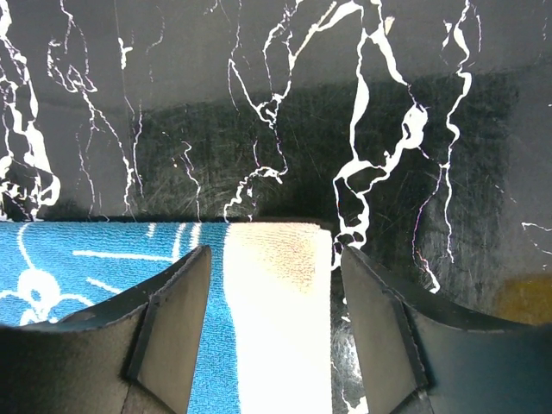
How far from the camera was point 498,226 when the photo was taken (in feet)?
0.532

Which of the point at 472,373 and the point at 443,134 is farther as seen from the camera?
the point at 443,134

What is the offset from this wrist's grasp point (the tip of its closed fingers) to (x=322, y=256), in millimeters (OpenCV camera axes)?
(23, 4, 21)

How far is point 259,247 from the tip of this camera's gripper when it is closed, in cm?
2.3

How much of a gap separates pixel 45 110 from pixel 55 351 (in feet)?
0.675

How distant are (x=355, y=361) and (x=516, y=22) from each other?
0.183 meters

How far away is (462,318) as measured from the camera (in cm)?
7.1

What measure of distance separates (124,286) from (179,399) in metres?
0.113

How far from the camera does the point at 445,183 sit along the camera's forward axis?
0.538 ft

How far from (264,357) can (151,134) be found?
140 millimetres

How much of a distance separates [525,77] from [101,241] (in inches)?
8.95

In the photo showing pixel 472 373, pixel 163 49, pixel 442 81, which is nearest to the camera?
pixel 472 373

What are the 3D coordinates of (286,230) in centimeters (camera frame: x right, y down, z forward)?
(0.4, 1.0, 17.2)

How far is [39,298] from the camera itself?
212mm

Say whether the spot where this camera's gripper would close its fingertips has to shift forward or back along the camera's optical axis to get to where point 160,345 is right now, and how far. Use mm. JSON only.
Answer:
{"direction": "back", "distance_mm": 63}

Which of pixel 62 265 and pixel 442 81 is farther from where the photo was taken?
pixel 62 265

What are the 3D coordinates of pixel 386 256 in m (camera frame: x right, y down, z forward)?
(0.056, 0.024, 0.175)

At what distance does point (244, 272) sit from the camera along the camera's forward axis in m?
0.172

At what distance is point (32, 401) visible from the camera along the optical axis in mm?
47

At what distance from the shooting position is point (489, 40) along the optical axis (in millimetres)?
151

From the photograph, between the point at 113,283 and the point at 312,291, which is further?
the point at 113,283

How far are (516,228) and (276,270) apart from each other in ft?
0.386

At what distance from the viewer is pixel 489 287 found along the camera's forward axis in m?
0.167

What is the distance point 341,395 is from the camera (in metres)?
0.193

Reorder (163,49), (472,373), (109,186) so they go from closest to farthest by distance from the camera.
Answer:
(472,373), (163,49), (109,186)

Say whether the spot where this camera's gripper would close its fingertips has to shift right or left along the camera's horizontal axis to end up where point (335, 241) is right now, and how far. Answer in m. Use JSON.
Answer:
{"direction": "right", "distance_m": 0.031}

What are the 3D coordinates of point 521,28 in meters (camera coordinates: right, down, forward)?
(0.107, -0.081, 0.148)
